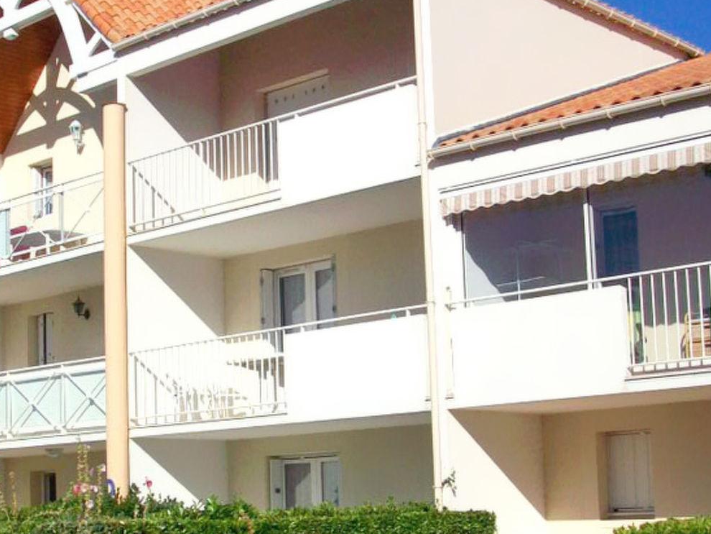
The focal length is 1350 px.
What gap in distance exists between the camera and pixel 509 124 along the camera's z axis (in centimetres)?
1713

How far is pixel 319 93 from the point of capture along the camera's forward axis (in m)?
21.4

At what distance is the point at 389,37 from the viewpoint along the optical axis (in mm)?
20348

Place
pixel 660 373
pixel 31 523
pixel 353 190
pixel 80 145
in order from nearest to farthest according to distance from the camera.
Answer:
1. pixel 31 523
2. pixel 660 373
3. pixel 353 190
4. pixel 80 145

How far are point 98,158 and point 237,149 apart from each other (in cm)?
314

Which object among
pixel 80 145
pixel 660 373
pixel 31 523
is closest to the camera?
pixel 31 523

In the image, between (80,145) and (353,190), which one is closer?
(353,190)

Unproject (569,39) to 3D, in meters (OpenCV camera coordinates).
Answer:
(3.18, -3.37, 20.78)

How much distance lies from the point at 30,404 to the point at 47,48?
23.8ft

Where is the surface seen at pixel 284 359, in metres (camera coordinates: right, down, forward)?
(-1.06, 1.37, 19.93)

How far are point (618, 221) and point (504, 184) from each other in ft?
7.16

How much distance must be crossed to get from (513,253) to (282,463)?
5707mm

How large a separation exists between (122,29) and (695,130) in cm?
1053

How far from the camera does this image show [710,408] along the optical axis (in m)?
16.9

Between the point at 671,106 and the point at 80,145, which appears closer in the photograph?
the point at 671,106

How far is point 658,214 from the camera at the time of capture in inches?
702

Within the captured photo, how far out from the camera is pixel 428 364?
17.1 m

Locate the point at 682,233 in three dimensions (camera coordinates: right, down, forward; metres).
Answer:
(4.15, -0.40, 17.60)

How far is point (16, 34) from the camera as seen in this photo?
79.4 feet

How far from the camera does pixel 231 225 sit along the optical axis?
20004mm

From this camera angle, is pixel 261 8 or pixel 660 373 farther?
pixel 261 8

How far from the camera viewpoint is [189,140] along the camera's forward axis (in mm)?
22495

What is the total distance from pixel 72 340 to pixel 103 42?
5.63 m
